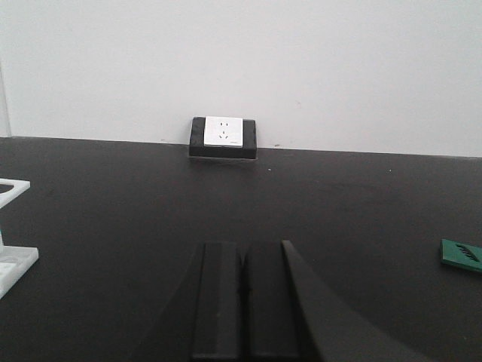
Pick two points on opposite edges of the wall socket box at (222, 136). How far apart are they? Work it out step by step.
Real span ≈ 13.9 cm
Opposite edges: (190, 135), (255, 138)
Apparent span = sqrt((255 - 190)^2 + (138 - 135)^2) = 65 px
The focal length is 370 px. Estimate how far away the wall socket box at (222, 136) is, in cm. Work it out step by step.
Distance = focal length * real span / apparent span = 370 * 13.9 / 65 = 79.1 cm
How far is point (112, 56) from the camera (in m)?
0.816
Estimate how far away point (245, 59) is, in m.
0.830
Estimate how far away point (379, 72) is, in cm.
85.2
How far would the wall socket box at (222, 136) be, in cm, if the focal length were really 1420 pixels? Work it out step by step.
Distance = focal length * real span / apparent span = 1420 * 13.9 / 65 = 303.7 cm
